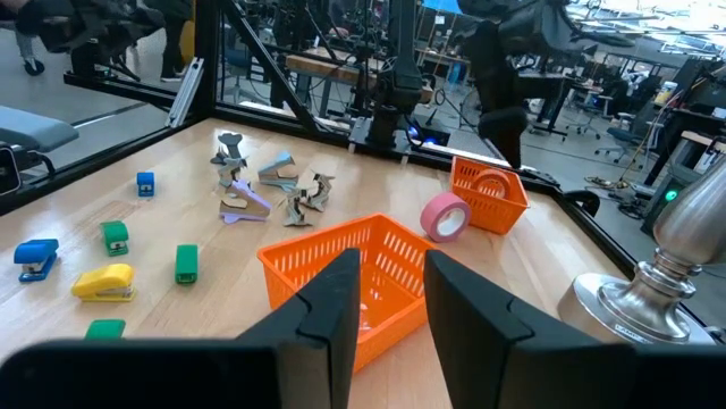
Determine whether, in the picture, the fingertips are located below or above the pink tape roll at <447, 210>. below
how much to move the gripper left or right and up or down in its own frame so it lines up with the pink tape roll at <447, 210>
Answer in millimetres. 95 mm to the right / 111 mm down
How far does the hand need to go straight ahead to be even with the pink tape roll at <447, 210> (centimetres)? roughly 32.4 cm
